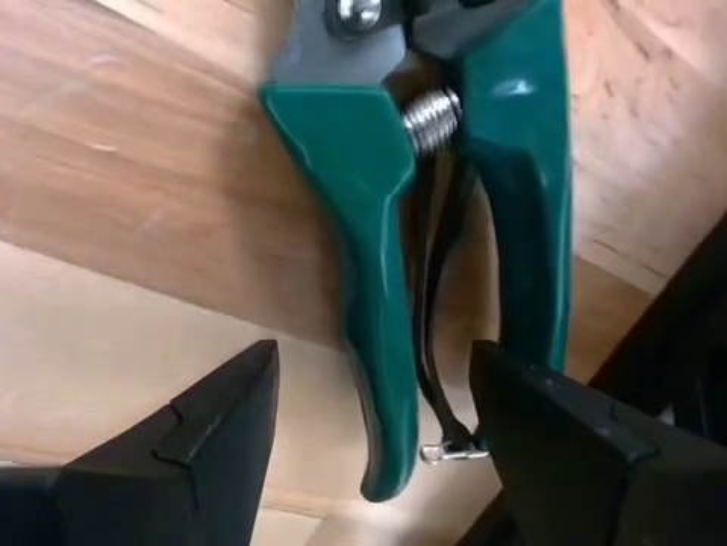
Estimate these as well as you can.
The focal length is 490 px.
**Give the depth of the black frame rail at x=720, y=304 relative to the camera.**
It's about 126 millimeters away.

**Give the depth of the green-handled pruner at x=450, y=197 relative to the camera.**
It's about 100 millimeters away.

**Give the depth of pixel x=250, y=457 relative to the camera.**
It's about 81 millimeters away.

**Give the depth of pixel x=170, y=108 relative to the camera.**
It's about 84 millimeters away.

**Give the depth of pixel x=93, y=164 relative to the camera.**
It's about 84 millimeters away.

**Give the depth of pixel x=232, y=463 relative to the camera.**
It's about 72 millimeters away.

